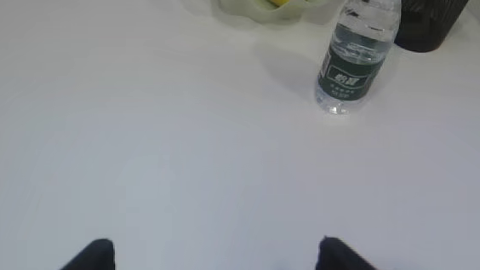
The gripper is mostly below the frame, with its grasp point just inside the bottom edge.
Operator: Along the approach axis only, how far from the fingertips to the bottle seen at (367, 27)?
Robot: 323mm
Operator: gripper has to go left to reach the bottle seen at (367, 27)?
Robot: No
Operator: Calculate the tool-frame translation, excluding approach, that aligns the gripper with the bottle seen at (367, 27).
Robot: Right: 149mm, up: 44mm
